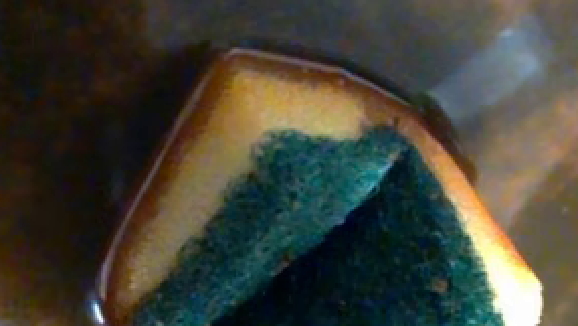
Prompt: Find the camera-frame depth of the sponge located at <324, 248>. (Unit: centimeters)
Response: It's 9.3 cm away.

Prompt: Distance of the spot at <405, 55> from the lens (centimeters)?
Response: 9.3 cm.

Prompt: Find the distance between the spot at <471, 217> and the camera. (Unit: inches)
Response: 3.6 in, roughly.

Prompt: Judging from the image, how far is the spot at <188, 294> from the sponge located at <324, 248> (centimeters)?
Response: Around 2.0 cm.

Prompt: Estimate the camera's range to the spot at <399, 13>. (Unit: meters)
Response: It's 0.089 m away.

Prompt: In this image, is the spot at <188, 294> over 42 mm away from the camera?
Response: yes

